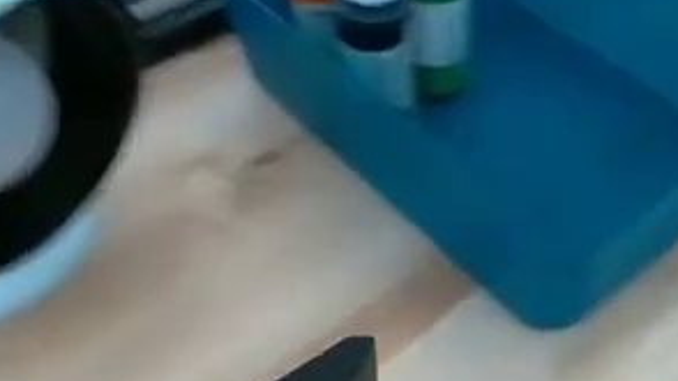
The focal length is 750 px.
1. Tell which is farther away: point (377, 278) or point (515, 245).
point (377, 278)
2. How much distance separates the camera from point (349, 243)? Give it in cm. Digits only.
34.2
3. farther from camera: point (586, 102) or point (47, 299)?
point (586, 102)
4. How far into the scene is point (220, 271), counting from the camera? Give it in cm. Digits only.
33.8
